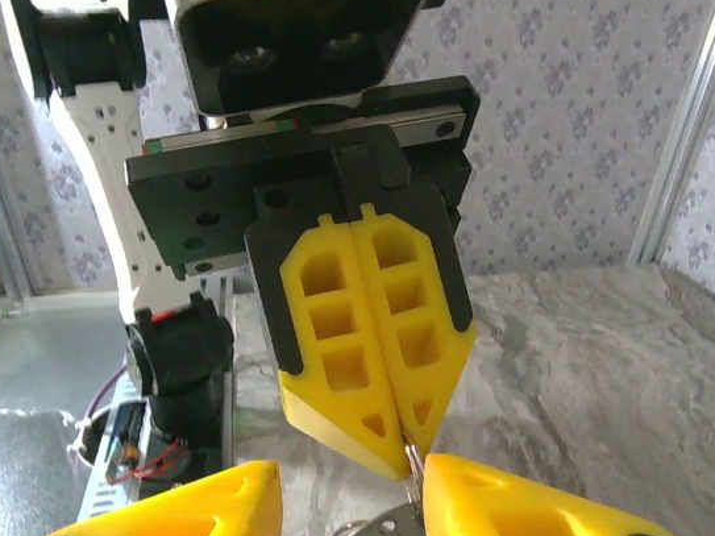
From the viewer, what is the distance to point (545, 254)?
90.3 centimetres

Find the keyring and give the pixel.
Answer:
[414, 466]

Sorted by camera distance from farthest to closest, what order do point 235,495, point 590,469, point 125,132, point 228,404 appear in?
1. point 228,404
2. point 590,469
3. point 125,132
4. point 235,495

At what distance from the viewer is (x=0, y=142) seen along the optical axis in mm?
646

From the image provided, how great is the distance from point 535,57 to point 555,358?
42.2cm

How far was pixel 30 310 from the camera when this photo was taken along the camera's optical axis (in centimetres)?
69.5

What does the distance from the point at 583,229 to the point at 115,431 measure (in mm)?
779

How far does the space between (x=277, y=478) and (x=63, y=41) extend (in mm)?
428

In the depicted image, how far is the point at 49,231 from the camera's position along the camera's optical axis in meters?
0.709

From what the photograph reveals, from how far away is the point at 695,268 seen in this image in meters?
0.844

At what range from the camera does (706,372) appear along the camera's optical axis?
62.3 centimetres

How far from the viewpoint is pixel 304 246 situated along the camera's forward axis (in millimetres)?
125

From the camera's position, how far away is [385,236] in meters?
0.130

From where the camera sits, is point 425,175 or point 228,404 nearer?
point 425,175

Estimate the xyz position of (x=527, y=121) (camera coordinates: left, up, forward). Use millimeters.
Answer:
(-254, 218, 780)

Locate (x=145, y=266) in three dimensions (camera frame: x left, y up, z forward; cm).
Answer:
(17.8, 0.1, 42.8)

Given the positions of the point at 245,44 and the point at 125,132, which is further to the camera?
the point at 125,132

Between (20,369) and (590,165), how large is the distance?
857mm
